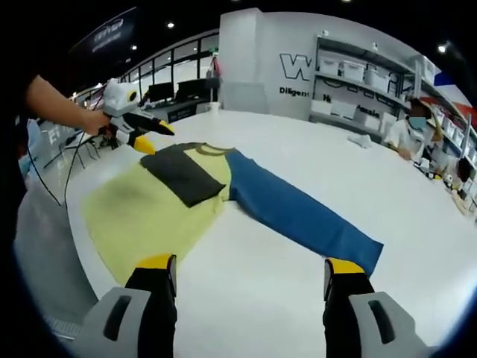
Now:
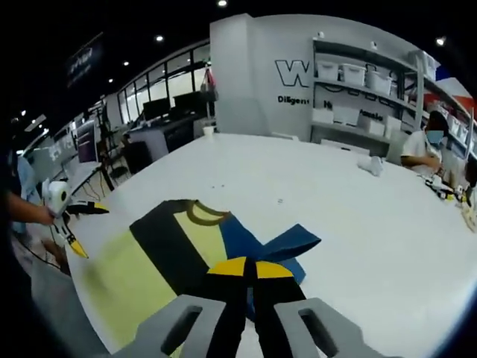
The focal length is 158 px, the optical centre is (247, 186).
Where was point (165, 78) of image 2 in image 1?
[170, 65]
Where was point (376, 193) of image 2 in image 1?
[364, 157]
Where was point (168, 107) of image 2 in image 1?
[171, 92]
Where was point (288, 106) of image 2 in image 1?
[289, 97]
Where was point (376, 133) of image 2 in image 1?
[371, 127]
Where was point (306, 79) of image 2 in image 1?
[308, 73]
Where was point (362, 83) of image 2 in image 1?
[361, 79]
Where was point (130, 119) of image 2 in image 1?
hidden
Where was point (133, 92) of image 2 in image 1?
[136, 78]
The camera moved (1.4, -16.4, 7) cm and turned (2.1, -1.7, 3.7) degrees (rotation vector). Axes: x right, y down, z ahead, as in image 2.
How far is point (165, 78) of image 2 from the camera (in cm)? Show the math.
Same point in image 1: (170, 65)
Lens distortion: too large to triangulate
Estimated depth ≈ 323.9 cm
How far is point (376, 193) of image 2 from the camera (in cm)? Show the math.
Same point in image 1: (364, 157)
Lens distortion: too large to triangulate
Estimated depth ≈ 44.4 cm
